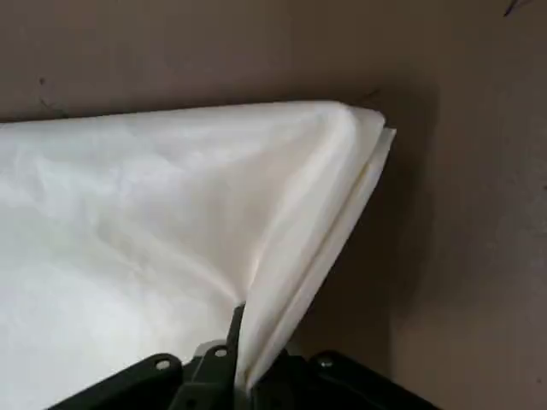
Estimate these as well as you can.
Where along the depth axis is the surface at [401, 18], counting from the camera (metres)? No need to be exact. 0.12 metres
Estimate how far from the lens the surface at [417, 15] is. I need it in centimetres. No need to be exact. 12 centimetres
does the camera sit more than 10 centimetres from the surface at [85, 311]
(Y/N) Y
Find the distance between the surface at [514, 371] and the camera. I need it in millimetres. 146 millimetres
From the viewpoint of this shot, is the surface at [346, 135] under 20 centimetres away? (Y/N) Y
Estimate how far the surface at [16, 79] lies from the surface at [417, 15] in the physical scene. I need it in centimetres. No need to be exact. 17 centimetres
